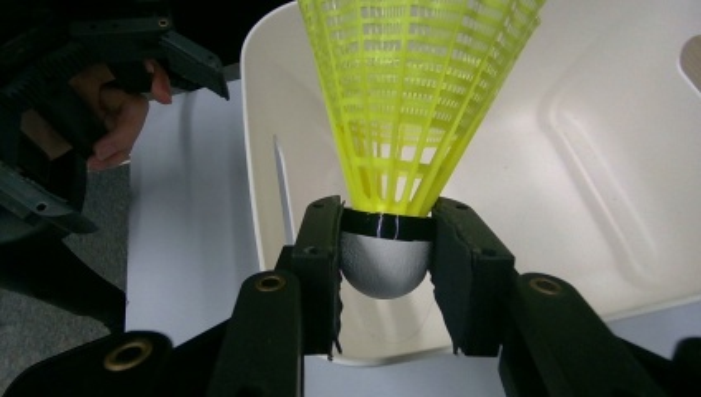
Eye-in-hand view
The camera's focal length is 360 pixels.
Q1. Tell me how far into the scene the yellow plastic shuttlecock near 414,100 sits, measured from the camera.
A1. around 2.8 inches

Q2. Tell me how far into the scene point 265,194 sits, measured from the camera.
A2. around 6.1 inches

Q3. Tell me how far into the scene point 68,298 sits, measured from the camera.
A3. around 15.7 inches

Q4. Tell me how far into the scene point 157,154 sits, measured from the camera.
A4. around 13.4 inches

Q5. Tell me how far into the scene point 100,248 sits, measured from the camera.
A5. around 41.1 inches

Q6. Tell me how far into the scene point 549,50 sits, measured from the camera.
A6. around 10.5 inches

